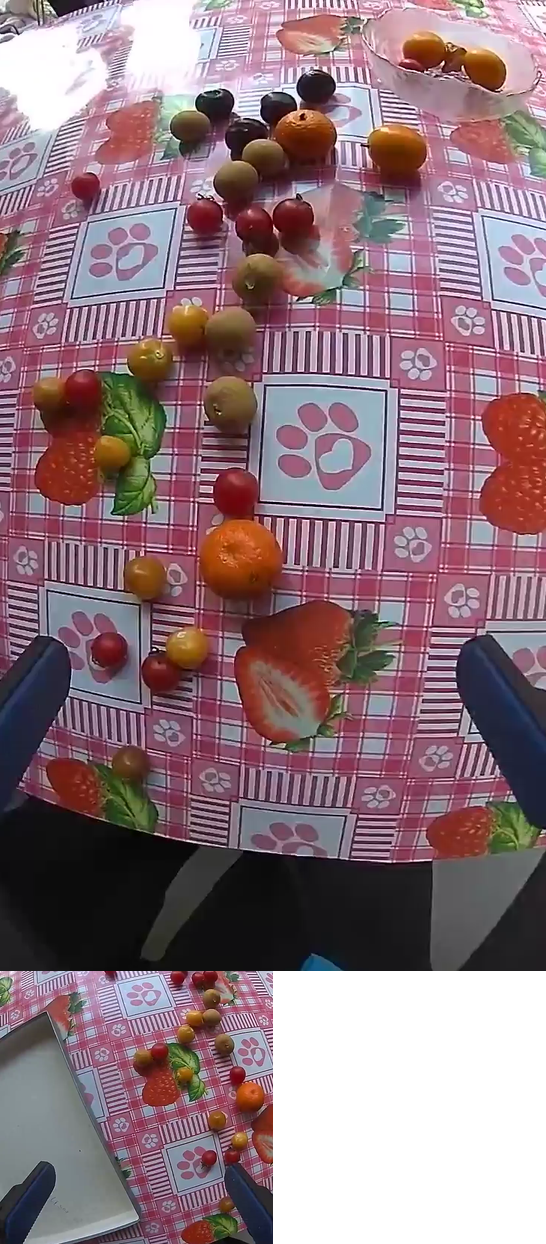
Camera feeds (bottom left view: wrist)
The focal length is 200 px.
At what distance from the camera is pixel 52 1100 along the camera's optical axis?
0.837 ft

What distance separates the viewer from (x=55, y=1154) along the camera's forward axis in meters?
0.251

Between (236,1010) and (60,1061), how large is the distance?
0.267 meters

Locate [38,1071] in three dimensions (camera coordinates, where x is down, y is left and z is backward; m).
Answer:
(-0.050, 0.137, -0.257)

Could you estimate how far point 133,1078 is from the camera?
0.257 metres

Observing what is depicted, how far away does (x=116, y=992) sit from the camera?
26.3 centimetres

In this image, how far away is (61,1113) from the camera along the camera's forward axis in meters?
0.254

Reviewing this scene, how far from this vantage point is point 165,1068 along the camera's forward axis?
25.6cm

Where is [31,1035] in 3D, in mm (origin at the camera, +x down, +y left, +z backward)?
(-103, 152, -251)

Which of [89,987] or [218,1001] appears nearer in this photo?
[218,1001]

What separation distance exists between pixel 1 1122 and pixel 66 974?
0.832 feet

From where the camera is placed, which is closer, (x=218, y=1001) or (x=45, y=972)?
(x=218, y=1001)

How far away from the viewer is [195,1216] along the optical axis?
24.6 cm

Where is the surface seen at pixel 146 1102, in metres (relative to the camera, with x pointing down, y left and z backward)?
(-0.006, -0.013, -0.255)

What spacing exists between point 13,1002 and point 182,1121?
0.335 meters

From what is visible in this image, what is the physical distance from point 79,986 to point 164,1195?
0.326m

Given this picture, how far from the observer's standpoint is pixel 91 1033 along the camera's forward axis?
260 millimetres

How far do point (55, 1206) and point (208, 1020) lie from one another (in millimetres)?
332

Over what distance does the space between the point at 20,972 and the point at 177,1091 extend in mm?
355

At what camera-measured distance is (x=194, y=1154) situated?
0.824ft

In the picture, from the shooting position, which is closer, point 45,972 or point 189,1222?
point 189,1222
